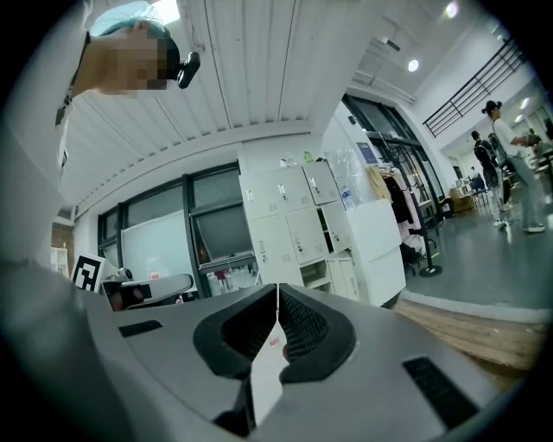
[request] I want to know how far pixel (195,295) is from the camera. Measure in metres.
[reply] 1.528 m, roughly.
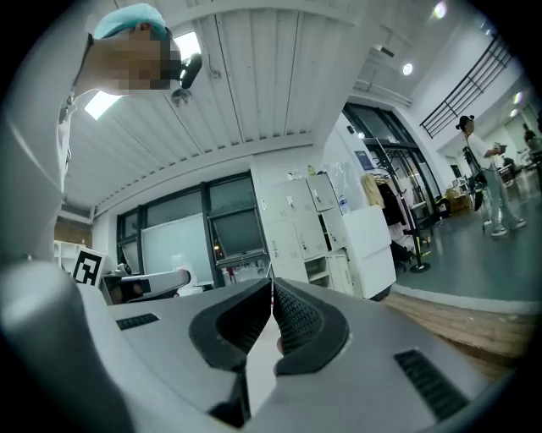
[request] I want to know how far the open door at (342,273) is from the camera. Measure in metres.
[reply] 1.076 m, roughly.
